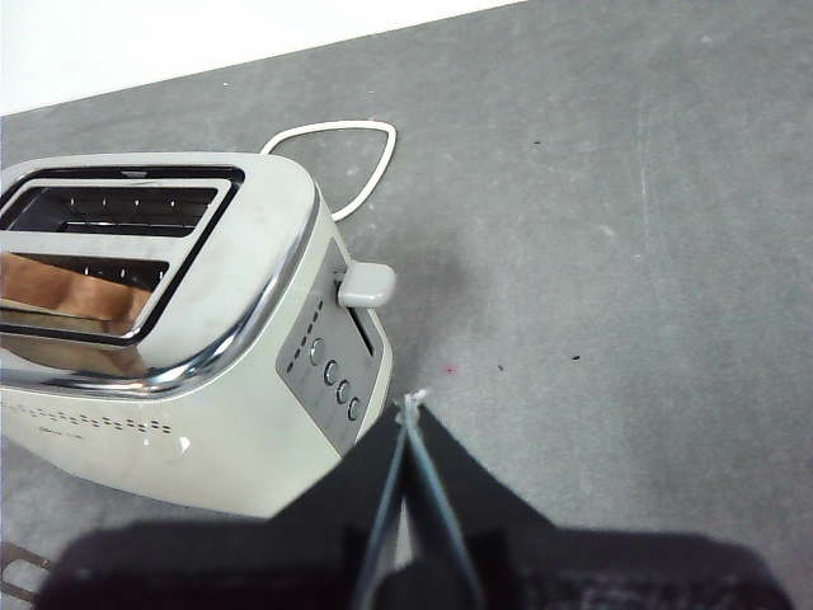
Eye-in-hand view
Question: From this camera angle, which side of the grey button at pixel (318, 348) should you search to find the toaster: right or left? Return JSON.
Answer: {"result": "left"}

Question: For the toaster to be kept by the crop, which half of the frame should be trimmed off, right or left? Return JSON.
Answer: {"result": "right"}

